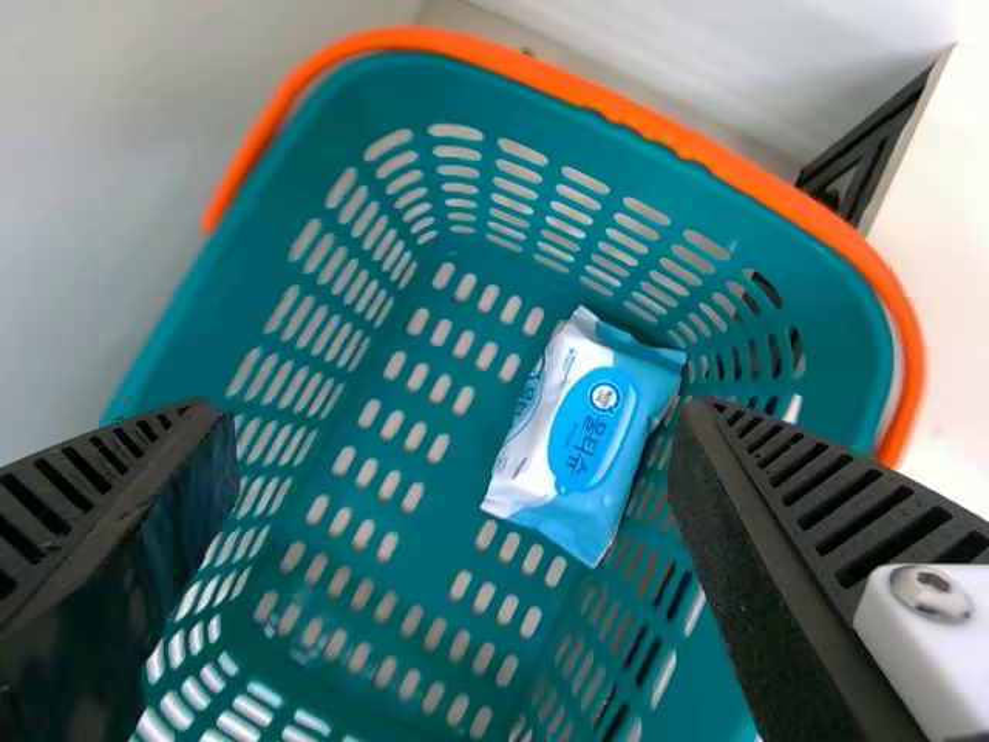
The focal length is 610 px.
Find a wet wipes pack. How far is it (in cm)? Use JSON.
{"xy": [580, 435], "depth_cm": 36.6}
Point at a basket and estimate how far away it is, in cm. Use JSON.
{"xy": [404, 93], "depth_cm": 25.9}
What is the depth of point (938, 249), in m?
0.292
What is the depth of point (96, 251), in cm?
29.1
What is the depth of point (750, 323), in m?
0.310
